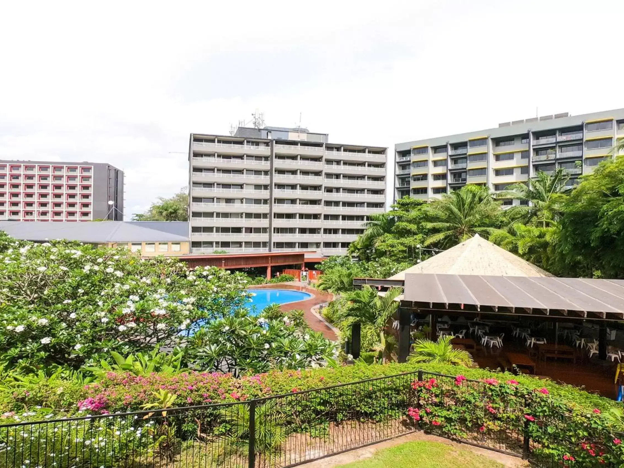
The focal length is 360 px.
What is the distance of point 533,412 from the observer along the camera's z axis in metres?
6.47

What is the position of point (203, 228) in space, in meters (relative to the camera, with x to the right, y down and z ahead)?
(-14.14, -0.74, 45.77)

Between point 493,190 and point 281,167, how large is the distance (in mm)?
32021

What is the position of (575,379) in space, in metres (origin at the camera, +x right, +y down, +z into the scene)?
(7.77, 4.32, 10.91)

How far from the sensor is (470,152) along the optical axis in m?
56.1

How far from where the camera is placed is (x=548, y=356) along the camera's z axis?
12.0 meters

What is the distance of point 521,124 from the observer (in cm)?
5243

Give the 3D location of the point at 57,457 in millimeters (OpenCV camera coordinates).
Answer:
(-3693, 3231, 5050)

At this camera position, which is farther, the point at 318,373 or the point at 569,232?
the point at 569,232

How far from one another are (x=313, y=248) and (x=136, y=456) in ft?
148

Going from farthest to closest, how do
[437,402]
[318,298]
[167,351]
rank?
[318,298] → [167,351] → [437,402]

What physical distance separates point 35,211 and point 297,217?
2406 inches

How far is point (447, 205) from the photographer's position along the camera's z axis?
31.6 meters

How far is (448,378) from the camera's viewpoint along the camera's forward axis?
7373mm

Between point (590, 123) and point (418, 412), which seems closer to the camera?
point (418, 412)

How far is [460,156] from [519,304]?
2138 inches

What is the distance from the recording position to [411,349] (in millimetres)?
11678

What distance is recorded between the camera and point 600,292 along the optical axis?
1040 centimetres

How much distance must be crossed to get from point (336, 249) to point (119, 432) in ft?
154

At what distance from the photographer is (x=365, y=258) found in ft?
123

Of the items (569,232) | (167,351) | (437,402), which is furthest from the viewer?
(569,232)

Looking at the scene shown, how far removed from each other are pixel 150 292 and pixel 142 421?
452 cm

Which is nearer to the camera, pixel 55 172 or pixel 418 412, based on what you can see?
pixel 418 412
